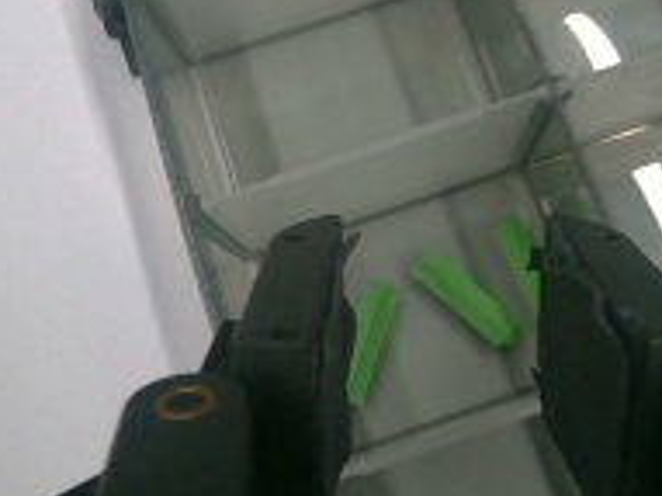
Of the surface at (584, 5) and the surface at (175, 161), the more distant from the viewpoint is the surface at (584, 5).
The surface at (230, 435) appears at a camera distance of seven centimetres.
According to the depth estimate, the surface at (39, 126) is eighteen centimetres from the camera.
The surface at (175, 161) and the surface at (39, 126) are six centimetres apart.
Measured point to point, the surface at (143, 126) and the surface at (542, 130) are nine centimetres apart.
